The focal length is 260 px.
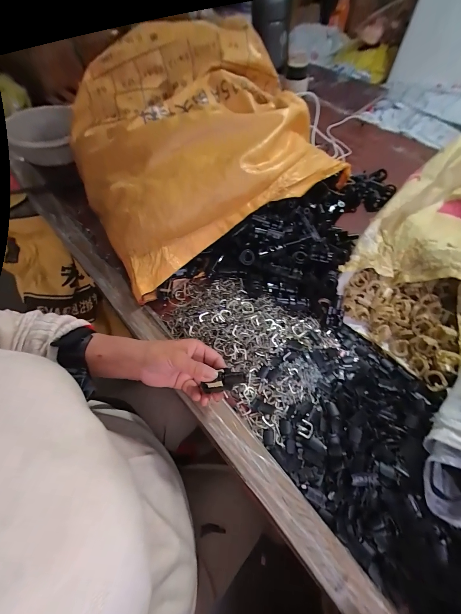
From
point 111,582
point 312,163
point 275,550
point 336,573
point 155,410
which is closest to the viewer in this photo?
point 111,582

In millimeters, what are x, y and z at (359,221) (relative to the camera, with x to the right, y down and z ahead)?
(306, -203, 615)

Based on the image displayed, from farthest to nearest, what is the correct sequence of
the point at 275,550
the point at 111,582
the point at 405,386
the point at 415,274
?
the point at 275,550, the point at 415,274, the point at 405,386, the point at 111,582

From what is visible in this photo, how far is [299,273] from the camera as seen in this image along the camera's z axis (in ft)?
1.410

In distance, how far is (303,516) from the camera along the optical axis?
287 mm

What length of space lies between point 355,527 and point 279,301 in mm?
294

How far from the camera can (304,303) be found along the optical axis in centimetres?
41.7

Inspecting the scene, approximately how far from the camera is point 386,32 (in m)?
0.911

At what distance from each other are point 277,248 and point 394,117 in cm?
79.6

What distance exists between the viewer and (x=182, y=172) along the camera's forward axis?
440mm

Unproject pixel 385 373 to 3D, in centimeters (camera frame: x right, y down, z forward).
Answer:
(22.7, 9.7, 38.0)

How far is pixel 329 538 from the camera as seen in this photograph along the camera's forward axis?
27.7cm

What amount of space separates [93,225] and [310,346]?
1.726 ft

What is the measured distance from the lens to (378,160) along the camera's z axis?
70.2 centimetres

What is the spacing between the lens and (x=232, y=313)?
0.408 m

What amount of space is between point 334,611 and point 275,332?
66.2 centimetres

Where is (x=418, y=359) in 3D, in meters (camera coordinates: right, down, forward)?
(0.274, 0.076, 0.378)

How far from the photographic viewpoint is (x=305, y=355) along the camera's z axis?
0.383 metres

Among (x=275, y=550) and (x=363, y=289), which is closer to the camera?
(x=363, y=289)

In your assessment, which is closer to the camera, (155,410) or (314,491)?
(314,491)

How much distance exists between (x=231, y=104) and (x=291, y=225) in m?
0.284

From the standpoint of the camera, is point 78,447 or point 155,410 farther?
point 155,410

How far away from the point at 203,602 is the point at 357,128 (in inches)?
44.40
